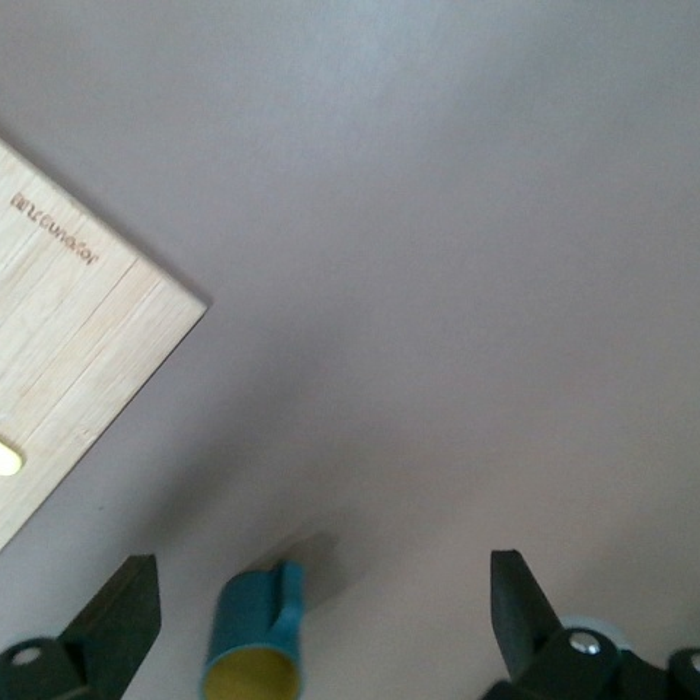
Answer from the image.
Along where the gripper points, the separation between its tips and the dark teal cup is 25.6 centimeters.
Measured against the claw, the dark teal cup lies left.
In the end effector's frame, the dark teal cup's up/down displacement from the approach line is 21.8 centimeters down.
